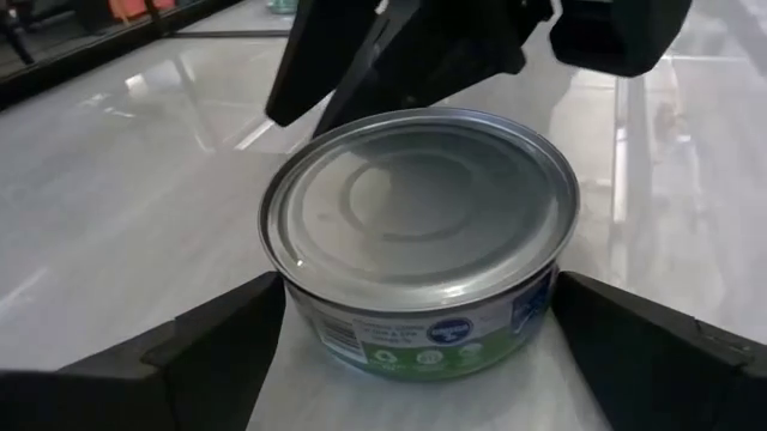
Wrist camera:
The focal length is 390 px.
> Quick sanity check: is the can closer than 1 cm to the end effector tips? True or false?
False.
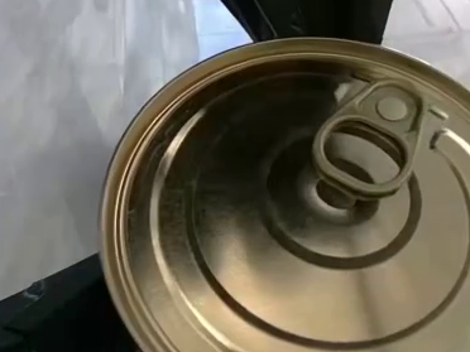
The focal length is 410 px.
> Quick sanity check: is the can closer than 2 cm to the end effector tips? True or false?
False.
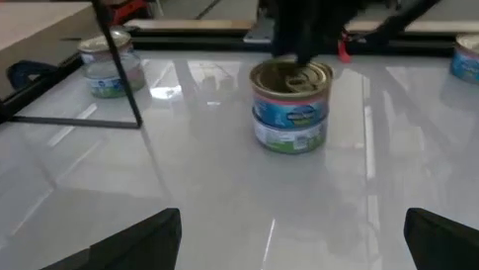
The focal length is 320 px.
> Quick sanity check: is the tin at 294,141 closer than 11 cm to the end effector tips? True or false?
False.
